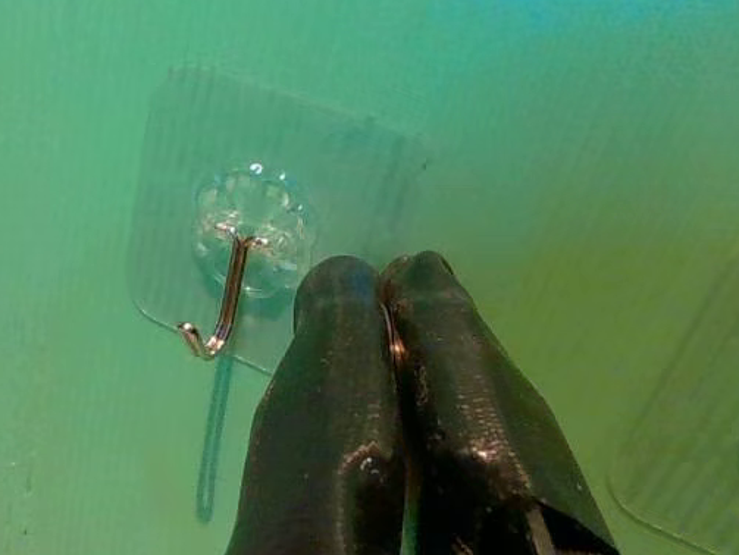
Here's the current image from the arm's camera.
How far apart are point (253, 33) and point (110, 40) in real space, point to point?
Answer:
about 3.2 centimetres
Estimate the camera's range to point (253, 33).
Answer:
about 10.6 centimetres
Point (429, 470) or point (603, 495): which one is nearer the camera?
Answer:
point (429, 470)
If I'm looking through this camera, how far away is point (35, 154)?
Answer:
about 12.9 centimetres
From the camera, how far is point (726, 253)?
Answer:
about 9.5 centimetres
camera to point (673, 436) distance pls
Answer:
about 10.6 centimetres
